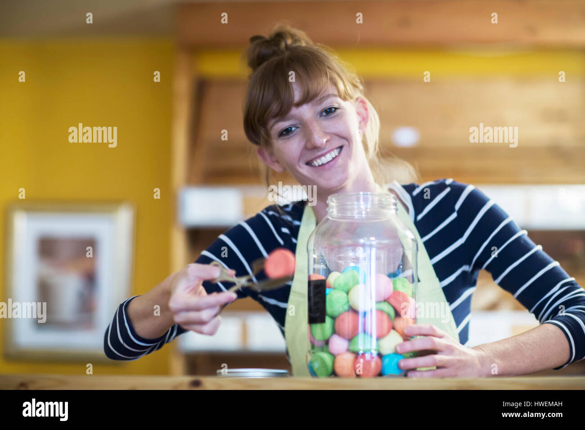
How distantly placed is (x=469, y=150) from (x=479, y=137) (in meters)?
0.08

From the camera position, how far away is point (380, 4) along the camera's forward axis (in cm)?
258

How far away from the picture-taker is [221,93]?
8.91 ft

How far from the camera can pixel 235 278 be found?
78 centimetres

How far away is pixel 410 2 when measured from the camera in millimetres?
2566

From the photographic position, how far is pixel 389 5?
258cm

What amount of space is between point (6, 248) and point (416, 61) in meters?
2.41

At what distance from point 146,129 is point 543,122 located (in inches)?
80.4

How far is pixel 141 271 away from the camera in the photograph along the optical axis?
2930 millimetres

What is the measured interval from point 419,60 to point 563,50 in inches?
27.5

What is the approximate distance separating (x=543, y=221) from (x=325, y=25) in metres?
1.35

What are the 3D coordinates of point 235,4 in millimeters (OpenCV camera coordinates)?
(-275, -1019, 2615)

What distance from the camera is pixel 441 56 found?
2.74m

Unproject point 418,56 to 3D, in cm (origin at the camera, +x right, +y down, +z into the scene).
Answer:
(64, -81, 276)

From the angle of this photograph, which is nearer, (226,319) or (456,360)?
(456,360)

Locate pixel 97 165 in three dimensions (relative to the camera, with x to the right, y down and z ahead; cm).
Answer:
(-109, -28, 303)

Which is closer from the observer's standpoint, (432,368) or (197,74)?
(432,368)

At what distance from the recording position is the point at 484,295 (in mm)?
2555

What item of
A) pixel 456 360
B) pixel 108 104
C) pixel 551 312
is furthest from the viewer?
pixel 108 104

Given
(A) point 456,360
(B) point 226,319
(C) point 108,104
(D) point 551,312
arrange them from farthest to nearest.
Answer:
(C) point 108,104 → (B) point 226,319 → (D) point 551,312 → (A) point 456,360

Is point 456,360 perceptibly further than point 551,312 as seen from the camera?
No

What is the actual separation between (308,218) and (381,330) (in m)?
0.47

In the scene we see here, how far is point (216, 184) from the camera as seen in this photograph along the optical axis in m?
2.71
